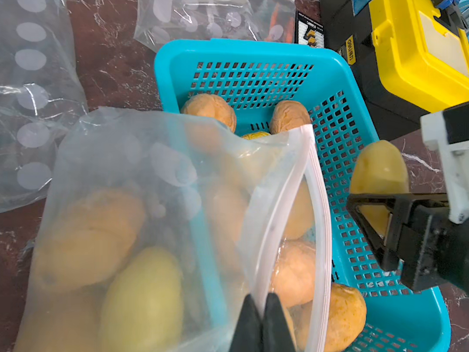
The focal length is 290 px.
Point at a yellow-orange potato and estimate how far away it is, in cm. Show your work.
Pixel: (291, 116)
Opposite edges: (270, 119), (306, 109)
Size in pixels = √((306 − 270)² + (119 − 109)²) = 37 px
Actual size ≈ 5.1 cm
Distance from the camera = focal length × actual size ÷ size in pixels = 290 × 5.1 ÷ 37 = 40.0 cm
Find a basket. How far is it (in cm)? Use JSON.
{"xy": [257, 73], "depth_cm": 35.5}
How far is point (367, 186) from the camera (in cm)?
31.5
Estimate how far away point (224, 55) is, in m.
0.307
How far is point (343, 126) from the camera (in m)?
0.413
